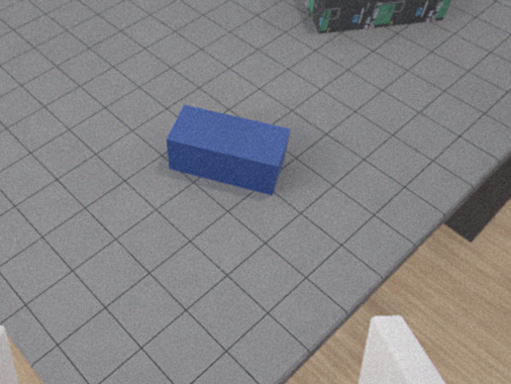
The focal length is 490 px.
1. Suppose you drive the end effector forward by 120 millimeters. Would you still come up short of the block at <227, 149>? Write 1 for yes and 0 for no.
1
2. How far must the end effector move forward until its tips are level with pixel <446, 207> in millimeters? Use a full sentence.
Moving straight along its axis, the tool tip reaches the level of pixel <446, 207> after 235 millimeters.
3. Determine whether pixel <285, 291> is positioned to the right of the gripper in the frame. Write 1 for yes and 0 for no.
1
4. What is the current distance between the fingertips and pixel <270, 237> in millimeters? Use a full sentence.
From the fingertips, the distance to pixel <270, 237> comes to 239 millimeters.
5. Determine the left-right offset of the block at <227, 149> from the fingertips. (in millimeters) Use a full sentence.
To be in line with the block at <227, 149>, the fingertips should slide 31 millimeters to the right.
6. For alignment with pixel <446, 207>, is a rightward move of the end effector required? Write 1 for yes and 0 for no.
1
